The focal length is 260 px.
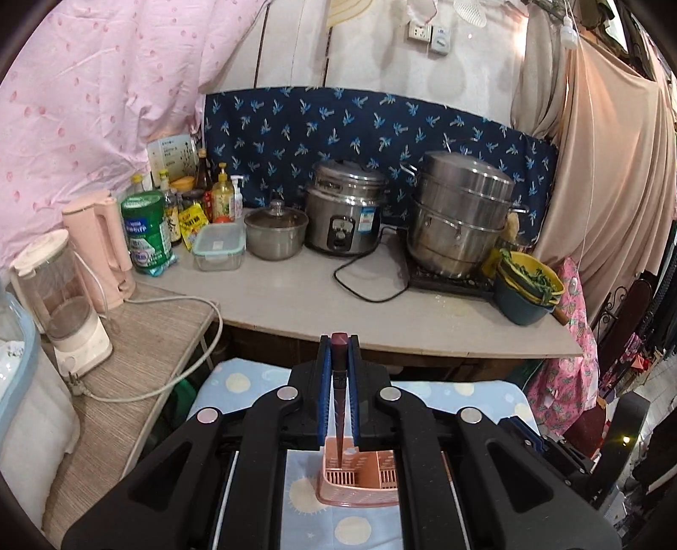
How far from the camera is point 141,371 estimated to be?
0.33 m

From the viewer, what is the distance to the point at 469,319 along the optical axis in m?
0.62

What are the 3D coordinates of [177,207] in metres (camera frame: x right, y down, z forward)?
(-0.507, -0.213, 0.690)

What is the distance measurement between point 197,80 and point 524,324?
1.33 metres

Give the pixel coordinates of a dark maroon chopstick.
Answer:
(339,381)

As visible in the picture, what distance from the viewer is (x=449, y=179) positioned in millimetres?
567

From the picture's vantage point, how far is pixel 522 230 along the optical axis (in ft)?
2.74

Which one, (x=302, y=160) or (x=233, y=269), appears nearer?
(x=233, y=269)

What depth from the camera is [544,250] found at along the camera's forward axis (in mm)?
828

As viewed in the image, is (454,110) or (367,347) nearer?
(367,347)

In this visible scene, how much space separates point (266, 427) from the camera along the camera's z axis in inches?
2.43

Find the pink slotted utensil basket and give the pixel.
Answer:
(360, 483)

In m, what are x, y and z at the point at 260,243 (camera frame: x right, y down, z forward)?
(-0.216, -0.087, 0.703)

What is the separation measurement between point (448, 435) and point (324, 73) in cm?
110.7

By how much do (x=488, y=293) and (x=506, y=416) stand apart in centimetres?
38.8

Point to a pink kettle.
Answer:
[101,245]

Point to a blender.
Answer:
[63,296]

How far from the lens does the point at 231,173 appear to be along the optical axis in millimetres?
956

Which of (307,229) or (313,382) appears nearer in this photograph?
(313,382)

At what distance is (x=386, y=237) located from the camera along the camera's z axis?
38.24 inches

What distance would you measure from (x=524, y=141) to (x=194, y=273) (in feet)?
4.06
